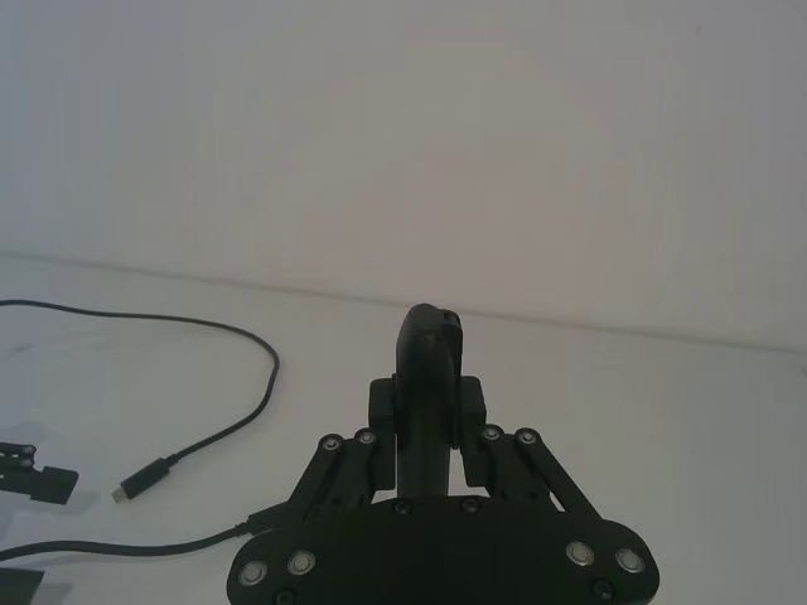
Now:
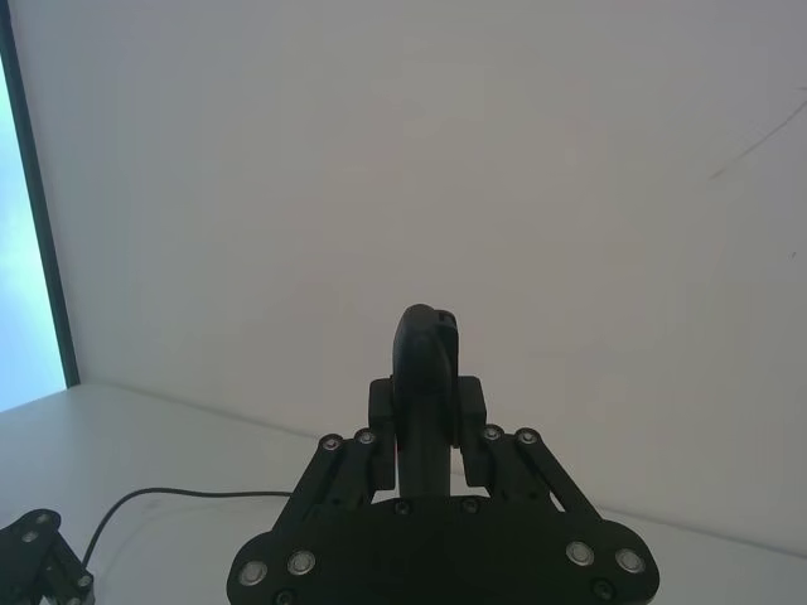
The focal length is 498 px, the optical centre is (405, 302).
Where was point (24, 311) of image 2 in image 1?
out of view
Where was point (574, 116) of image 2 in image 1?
out of view
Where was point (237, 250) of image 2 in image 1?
[94, 57]
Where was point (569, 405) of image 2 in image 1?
[477, 212]
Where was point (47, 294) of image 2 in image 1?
out of view
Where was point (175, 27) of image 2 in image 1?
out of view
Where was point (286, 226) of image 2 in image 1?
[152, 20]
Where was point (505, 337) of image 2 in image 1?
[411, 141]
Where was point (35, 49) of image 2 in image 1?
out of view
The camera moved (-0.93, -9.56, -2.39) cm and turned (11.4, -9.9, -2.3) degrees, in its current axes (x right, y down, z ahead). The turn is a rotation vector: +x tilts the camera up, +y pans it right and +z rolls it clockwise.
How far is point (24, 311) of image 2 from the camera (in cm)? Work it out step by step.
Match in image 1: out of view, so can't triangulate
Depth by eye ≈ 85.2 cm
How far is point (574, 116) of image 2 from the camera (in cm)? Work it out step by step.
Match in image 1: out of view, so can't triangulate
Depth by eye ≈ 45.9 cm
